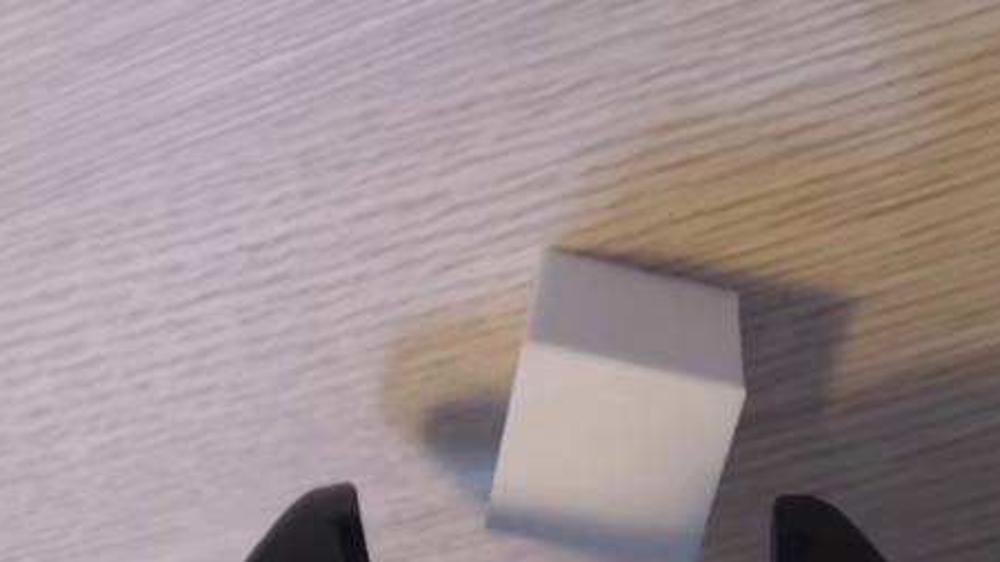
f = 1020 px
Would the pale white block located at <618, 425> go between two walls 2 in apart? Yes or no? yes
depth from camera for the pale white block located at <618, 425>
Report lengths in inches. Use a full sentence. From the viewpoint of this photo, the pale white block located at <618, 425> is 4.4 in away.
